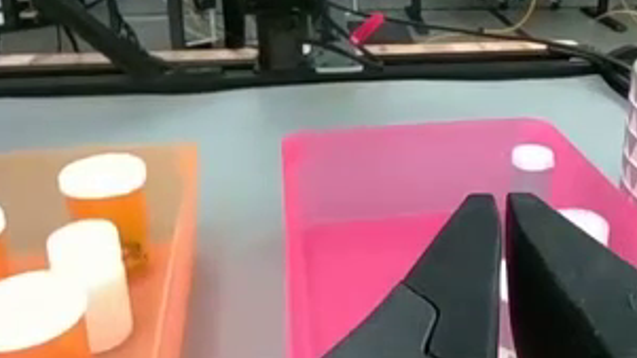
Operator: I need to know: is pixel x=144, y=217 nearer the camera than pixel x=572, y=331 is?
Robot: No.
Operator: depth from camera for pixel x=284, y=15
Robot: About 72.8 cm.
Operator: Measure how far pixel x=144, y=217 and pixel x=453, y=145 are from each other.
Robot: About 20.2 cm.
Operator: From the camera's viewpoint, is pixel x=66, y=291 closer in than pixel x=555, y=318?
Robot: No.
